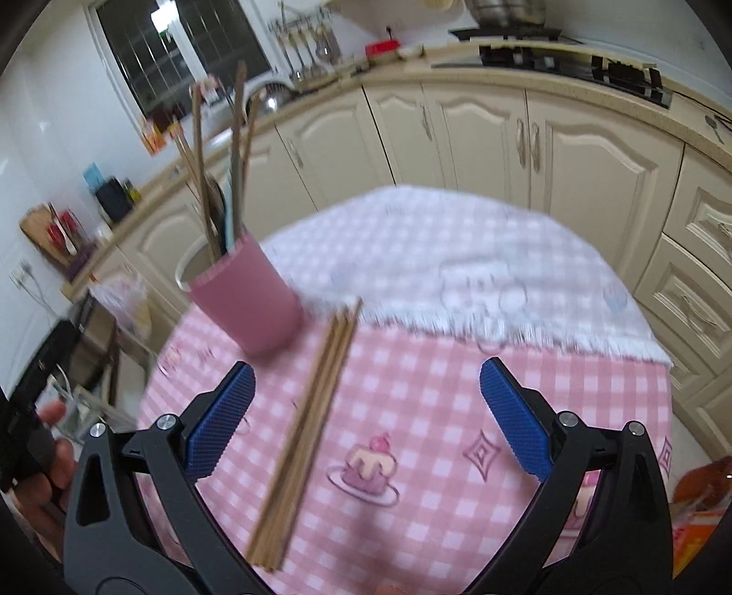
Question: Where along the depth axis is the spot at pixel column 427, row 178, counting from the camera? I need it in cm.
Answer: About 113.3 centimetres.

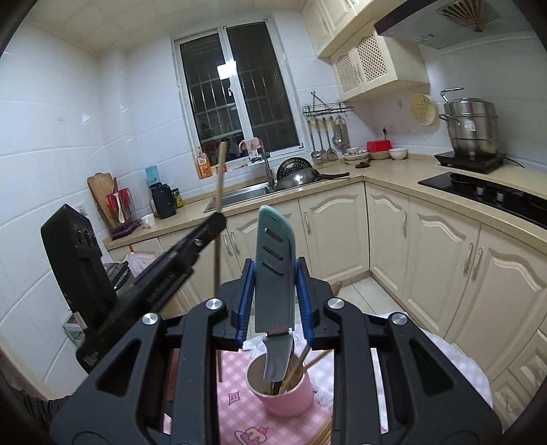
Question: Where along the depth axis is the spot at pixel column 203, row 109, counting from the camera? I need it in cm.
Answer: About 152.5 centimetres.

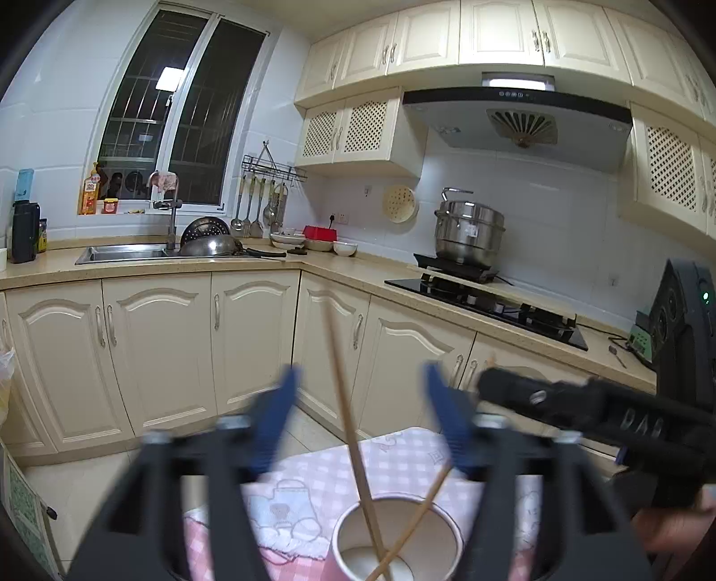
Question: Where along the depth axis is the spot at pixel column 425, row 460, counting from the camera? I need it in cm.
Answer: About 31.0 centimetres.

